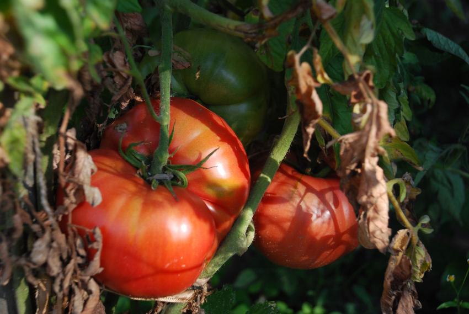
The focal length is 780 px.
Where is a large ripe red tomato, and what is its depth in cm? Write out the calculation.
Position in the image: (191, 150)
Endpoints: (133, 107), (246, 195)
Size in the image = √((246 − 133)² + (195 − 107)²) = 143 px
Actual size ≈ 8.9 cm
Depth = focal length × actual size ÷ size in the image = 780 × 8.9 ÷ 143 = 48.5 cm
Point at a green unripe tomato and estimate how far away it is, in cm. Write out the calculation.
Position in the image: (225, 78)
Endpoints: (188, 30), (261, 128)
Size in the image = √((261 − 188)² + (128 − 30)²) = 122 px
Actual size ≈ 8.4 cm
Depth = focal length × actual size ÷ size in the image = 780 × 8.4 ÷ 122 = 53.7 cm
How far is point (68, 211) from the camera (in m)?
0.428
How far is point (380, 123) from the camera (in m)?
0.416
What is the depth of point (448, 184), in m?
0.675
